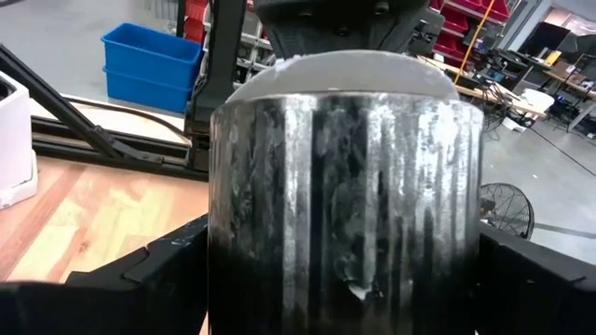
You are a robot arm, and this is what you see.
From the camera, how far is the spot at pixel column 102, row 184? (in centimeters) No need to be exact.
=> around 46 centimeters
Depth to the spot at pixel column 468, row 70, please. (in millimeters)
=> around 2869 millimeters
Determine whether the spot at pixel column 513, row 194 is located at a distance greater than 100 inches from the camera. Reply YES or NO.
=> NO
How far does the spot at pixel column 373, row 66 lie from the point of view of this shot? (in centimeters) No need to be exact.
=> around 8 centimeters
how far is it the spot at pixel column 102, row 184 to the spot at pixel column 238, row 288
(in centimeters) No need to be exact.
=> around 48 centimeters
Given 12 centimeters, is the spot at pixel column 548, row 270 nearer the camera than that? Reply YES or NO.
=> YES
